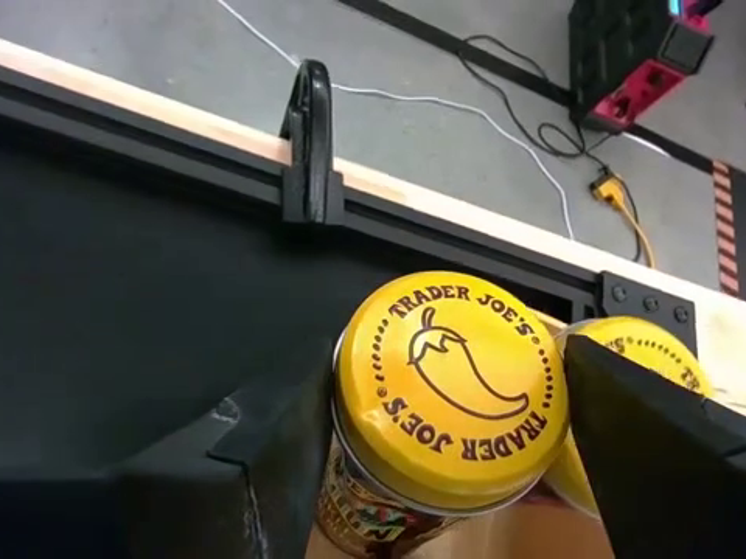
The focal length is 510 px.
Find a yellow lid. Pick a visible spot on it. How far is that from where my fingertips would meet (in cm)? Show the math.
Where the fingertips would meet: at (458, 362), depth ≈ 10.9 cm
Yellow lid: at (453, 406), depth ≈ 9.1 cm
Ahead = object depth − fingertip depth = 9.1 − 10.9 = -1.8 cm
Right of the fingertips ≈ -0.3 cm
Down from the fingertips ≈ 0.5 cm
Distance = √(ahead² + right² + down²) = √((-1.8)² + (-0.3)² + 0.5²) = 1.9 cm
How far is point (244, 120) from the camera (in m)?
1.179
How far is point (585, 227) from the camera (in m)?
1.434
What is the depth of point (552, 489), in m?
0.122
